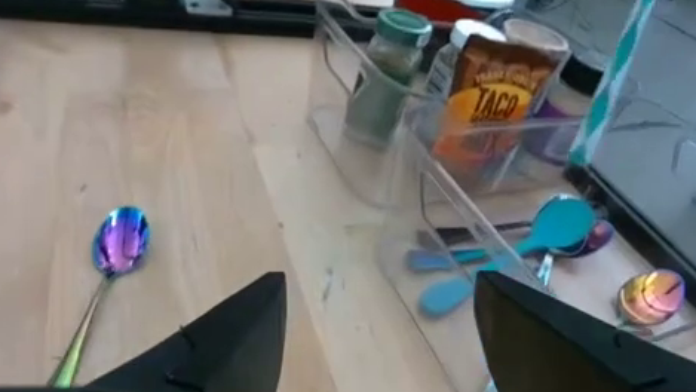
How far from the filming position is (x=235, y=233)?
0.322 m

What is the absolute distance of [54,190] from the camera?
1.020 feet

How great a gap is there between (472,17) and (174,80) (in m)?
0.362

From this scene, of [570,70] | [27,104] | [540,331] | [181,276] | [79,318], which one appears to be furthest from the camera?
[570,70]

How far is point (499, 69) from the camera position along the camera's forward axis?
0.365 m

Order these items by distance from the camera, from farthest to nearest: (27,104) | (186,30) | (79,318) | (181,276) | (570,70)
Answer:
1. (186,30)
2. (570,70)
3. (27,104)
4. (181,276)
5. (79,318)

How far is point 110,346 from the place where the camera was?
242mm

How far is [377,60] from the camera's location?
0.388 m

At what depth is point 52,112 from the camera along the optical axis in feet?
1.212

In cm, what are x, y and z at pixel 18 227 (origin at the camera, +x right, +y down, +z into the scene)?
(-20.1, 1.9, 28.2)

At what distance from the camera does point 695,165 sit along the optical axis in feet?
1.241

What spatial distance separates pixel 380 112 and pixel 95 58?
289mm

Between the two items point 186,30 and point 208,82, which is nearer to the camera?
point 208,82

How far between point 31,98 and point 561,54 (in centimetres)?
42.9

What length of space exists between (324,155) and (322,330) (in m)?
0.174

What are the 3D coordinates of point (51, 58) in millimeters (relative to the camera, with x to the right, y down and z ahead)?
(-269, -124, 424)

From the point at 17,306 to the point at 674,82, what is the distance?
157.20 inches

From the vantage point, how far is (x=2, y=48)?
417 millimetres

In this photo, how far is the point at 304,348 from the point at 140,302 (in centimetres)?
9.7

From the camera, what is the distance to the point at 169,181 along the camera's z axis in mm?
344

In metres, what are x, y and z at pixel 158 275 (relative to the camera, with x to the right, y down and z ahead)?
(-0.114, 0.048, 0.282)

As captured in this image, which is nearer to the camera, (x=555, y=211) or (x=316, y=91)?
(x=555, y=211)

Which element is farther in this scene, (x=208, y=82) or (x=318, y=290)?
(x=208, y=82)
